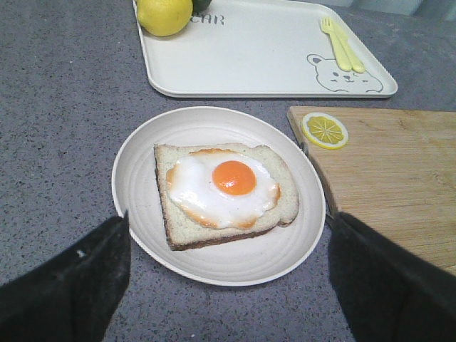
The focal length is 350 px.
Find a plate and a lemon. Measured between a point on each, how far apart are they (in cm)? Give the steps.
Plate: pixel (257, 260), depth: about 30.5 cm
Lemon: pixel (164, 18), depth: about 46.6 cm
Gap in the image plane: about 29.5 cm
Depth gap = 46.6 - 30.5 = 16.1 cm
Total distance = sqrt(gap in the image plane^2 + depth gap^2) = sqrt(29.5^2 + 16.1^2) = 33.6 cm
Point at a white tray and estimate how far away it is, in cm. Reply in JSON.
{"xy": [246, 48], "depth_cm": 54.7}
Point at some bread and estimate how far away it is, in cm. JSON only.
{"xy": [186, 234], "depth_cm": 29.1}
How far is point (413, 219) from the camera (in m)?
0.37
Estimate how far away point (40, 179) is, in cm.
31.3
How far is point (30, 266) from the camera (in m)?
0.26
